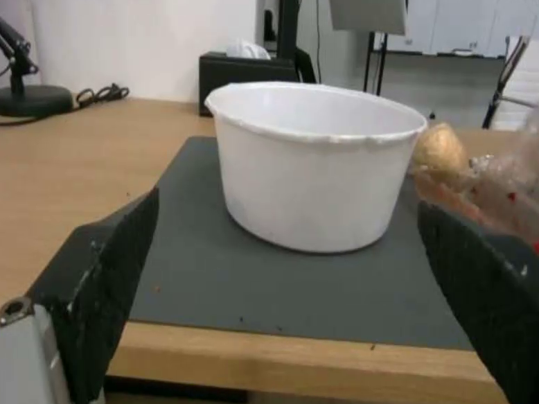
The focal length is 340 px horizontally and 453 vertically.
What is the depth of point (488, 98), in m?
3.007
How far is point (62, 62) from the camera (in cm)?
83.0
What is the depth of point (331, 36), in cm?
288.5
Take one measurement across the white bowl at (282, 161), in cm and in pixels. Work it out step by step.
Actual size ≈ 17.4 cm
Edge pixels: (218, 150), (400, 184)
Size in pixels = √((400 − 218)² + (184 − 150)²) = 185 px
